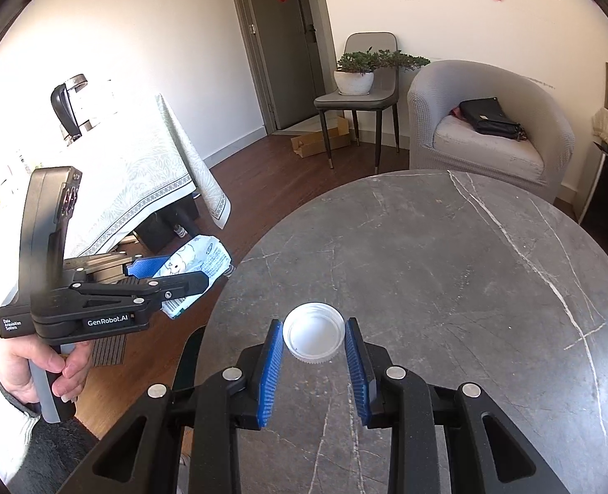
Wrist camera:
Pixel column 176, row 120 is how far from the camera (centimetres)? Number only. 52.2
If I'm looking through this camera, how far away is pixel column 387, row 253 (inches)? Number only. 8.9
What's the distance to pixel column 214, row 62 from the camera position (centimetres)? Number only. 157.7
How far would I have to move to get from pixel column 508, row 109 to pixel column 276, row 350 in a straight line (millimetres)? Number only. 1446
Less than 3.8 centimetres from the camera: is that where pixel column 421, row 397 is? No
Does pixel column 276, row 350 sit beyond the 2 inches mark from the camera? Yes
